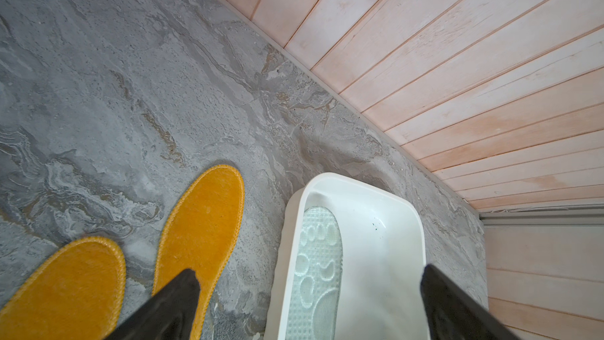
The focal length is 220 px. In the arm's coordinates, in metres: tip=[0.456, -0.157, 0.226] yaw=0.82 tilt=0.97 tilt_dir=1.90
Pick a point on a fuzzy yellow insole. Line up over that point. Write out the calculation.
Fuzzy yellow insole: at (199, 237)
Spot straight below the gripper: (209, 251)
Error right in the image ≈ -0.012 m
Error up in the image ≈ 0.014 m
Image right, in the arm's axes = (cos(yaw), sin(yaw)) = (cos(0.82), sin(0.82)) = (0.682, 0.731)
Image up, in the arm's axes = (-sin(yaw), cos(yaw)) = (-0.731, 0.682)
Move = error right * image right + error up * image up = -0.012 * (0.682, 0.731) + 0.014 * (-0.731, 0.682) = (-0.018, 0.001) m
Target = tip + move = (0.456, -0.157) + (-0.018, 0.001) = (0.438, -0.156) m
Distance to move = sqrt((-0.018)^2 + 0.001^2) = 0.018 m
Lined up before the move (within 0.02 m)? 0.018 < 0.02, so yes
